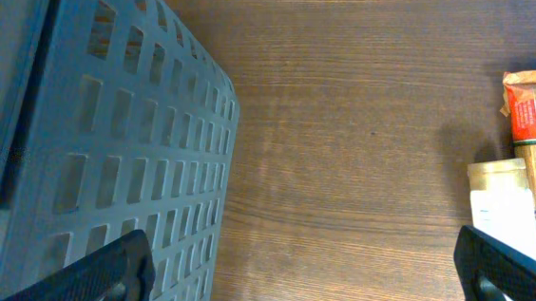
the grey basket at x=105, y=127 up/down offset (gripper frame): 0.007 m up
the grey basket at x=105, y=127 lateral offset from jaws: 0.101 m left
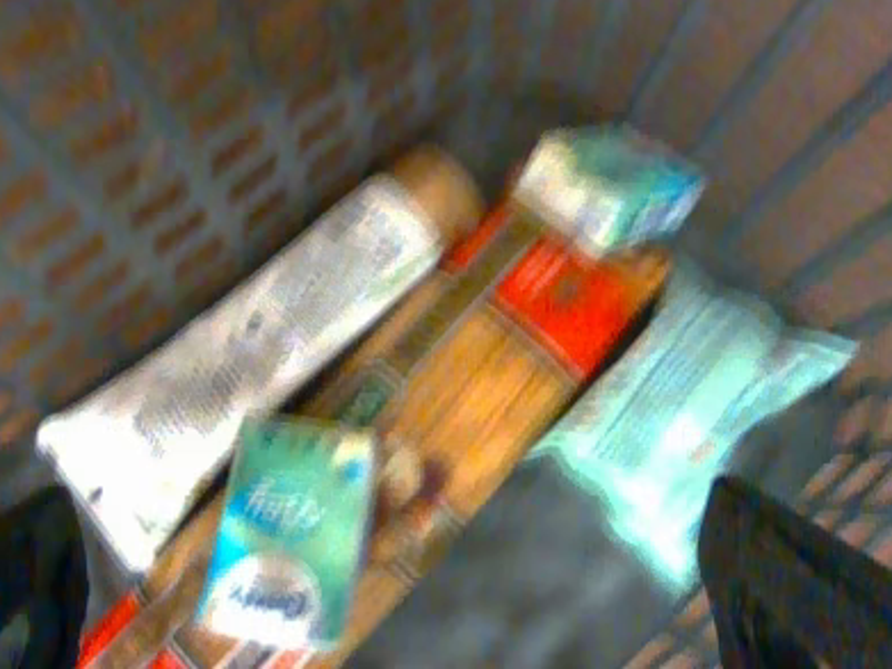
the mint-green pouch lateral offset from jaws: 0.122 m right
